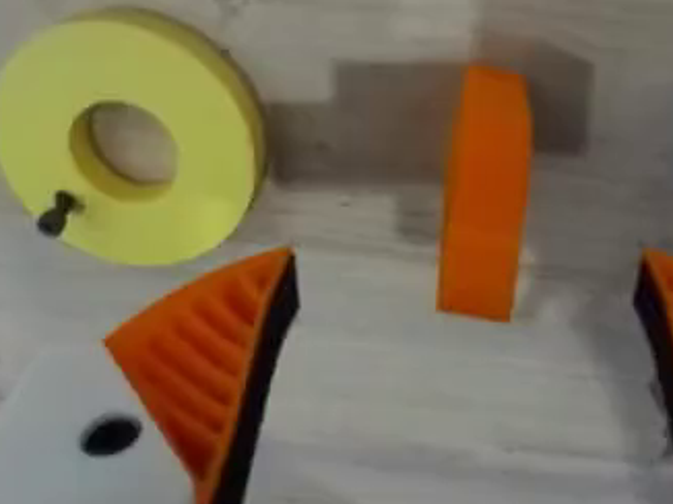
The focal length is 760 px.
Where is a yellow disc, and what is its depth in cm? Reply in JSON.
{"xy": [120, 54], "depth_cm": 23.9}
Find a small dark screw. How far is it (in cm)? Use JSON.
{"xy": [52, 219], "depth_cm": 25.4}
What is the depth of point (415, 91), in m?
0.260
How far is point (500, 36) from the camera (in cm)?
25.0
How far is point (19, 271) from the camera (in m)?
0.298
